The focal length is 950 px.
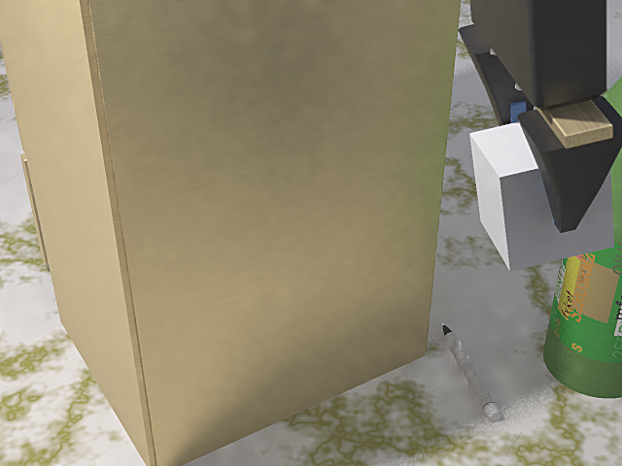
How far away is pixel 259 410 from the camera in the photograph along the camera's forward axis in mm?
730

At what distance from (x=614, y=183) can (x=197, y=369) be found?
1.051 ft

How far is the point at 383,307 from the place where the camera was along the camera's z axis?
0.745 metres

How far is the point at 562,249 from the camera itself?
0.414m

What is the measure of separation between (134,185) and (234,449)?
0.261 metres

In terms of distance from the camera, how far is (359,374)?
77.4cm

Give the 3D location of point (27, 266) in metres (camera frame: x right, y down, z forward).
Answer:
(-0.272, 0.032, 0.910)

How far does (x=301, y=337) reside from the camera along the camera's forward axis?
71.2cm

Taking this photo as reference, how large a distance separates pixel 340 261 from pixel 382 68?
151 mm

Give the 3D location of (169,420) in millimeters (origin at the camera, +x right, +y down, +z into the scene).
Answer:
(-102, 135, 682)

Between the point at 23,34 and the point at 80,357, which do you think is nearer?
the point at 23,34

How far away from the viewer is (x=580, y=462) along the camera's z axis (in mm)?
717

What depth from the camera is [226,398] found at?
70.2 centimetres

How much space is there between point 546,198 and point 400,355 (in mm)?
409

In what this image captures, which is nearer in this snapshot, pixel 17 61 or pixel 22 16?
pixel 22 16

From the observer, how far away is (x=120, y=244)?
581mm

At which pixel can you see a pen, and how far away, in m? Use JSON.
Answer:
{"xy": [471, 375], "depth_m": 0.777}

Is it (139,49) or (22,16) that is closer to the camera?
(139,49)
